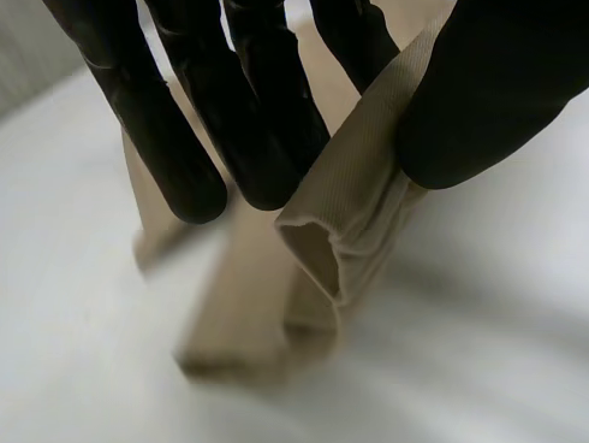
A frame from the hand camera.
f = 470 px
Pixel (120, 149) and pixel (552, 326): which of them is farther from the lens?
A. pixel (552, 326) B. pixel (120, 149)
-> B
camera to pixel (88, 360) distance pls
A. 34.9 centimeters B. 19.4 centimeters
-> A
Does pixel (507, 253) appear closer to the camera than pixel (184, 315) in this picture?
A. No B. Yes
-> B
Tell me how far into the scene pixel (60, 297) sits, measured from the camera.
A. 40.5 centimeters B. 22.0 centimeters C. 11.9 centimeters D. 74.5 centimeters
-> A
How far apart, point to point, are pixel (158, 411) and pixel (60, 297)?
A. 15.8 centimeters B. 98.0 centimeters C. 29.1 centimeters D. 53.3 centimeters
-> A
